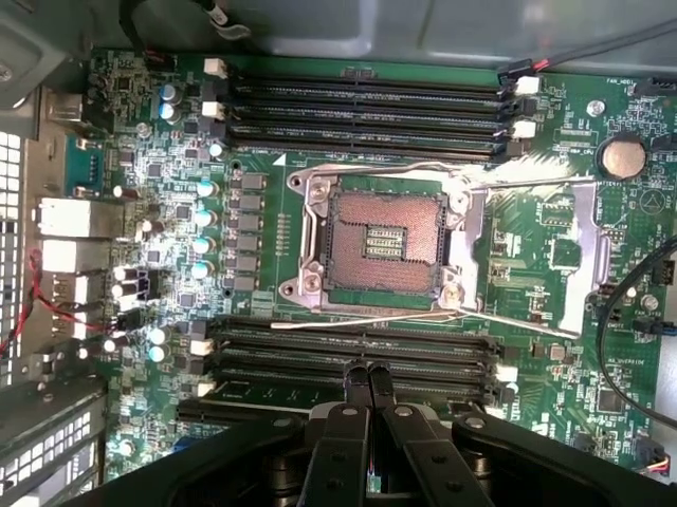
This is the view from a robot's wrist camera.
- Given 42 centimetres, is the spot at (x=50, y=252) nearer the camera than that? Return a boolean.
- true
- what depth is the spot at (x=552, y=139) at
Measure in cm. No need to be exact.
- 21 centimetres
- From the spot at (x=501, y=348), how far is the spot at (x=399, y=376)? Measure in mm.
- 52 millimetres
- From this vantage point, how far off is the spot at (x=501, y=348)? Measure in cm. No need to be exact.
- 20 centimetres
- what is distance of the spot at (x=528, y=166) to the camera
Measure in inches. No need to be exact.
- 8 inches
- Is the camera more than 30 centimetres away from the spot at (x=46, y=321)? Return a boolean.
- false
